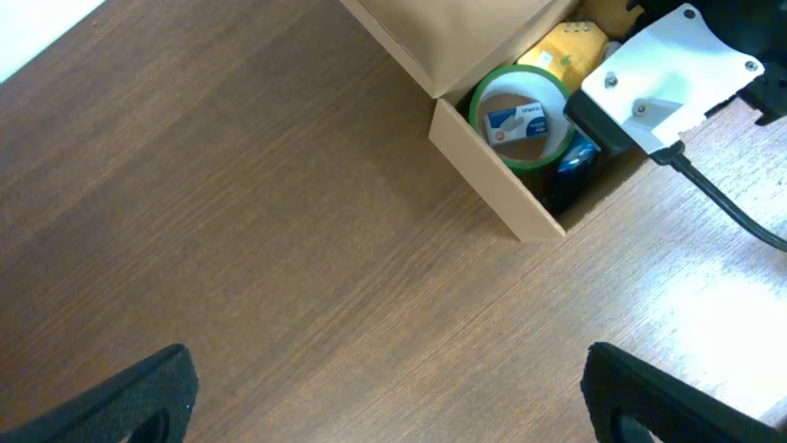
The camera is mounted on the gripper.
- In the picture, do the jaws of the gripper sit to the left or to the right of the box at 449,38?
= left
- The gripper should back off from the tape roll at 525,81; which way should it move sideways?
= left
